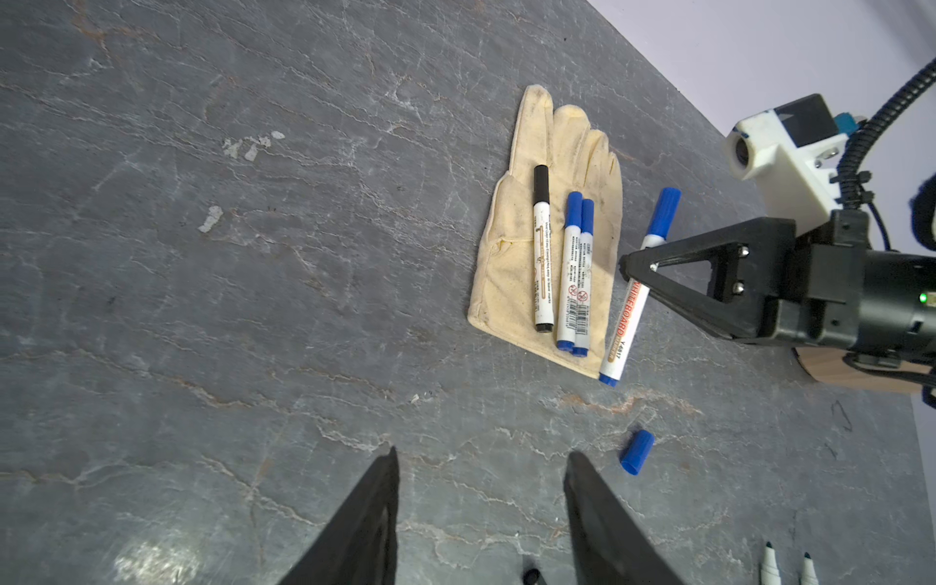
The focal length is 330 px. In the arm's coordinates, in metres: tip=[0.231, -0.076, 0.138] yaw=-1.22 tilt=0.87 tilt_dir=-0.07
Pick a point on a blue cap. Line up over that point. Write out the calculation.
Blue cap: pixel (635, 456)
Going straight down, the gripper lands at: (380, 435)
Error right in the image ≈ 0.202 m
Error up in the image ≈ -0.022 m
Image right, in the arm's axes = (cos(yaw), sin(yaw)) = (cos(-1.22), sin(-1.22)) = (0.344, -0.939)
Image up, in the arm's axes = (-sin(yaw), cos(yaw)) = (0.939, 0.344)
Move = error right × image right + error up × image up = 0.202 × (0.344, -0.939) + (-0.022) × (0.939, 0.344) = (0.049, -0.197) m
Goal = tip + move = (0.231, -0.076) + (0.049, -0.197) = (0.280, -0.273) m
Distance to move = √(0.049² + (-0.197)²) = 0.203 m
Lined up to begin with (within 0.02 m)? 0.203 ≥ 0.02, so no
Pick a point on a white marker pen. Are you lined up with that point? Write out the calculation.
White marker pen: pixel (573, 205)
Going straight down, the gripper lands at: (380, 435)
Error right in the image ≈ 0.153 m
Error up in the image ≈ 0.176 m
Image right, in the arm's axes = (cos(yaw), sin(yaw)) = (cos(-1.22), sin(-1.22)) = (0.344, -0.939)
Image up, in the arm's axes = (-sin(yaw), cos(yaw)) = (0.939, 0.344)
Move = error right × image right + error up × image up = 0.153 × (0.344, -0.939) + 0.176 × (0.939, 0.344) = (0.218, -0.083) m
Goal = tip + move = (0.231, -0.076) + (0.218, -0.083) = (0.449, -0.159) m
Distance to move = √(0.218² + (-0.083)²) = 0.233 m
Lined up (within 0.02 m)? 0.233 ≥ 0.02, so no
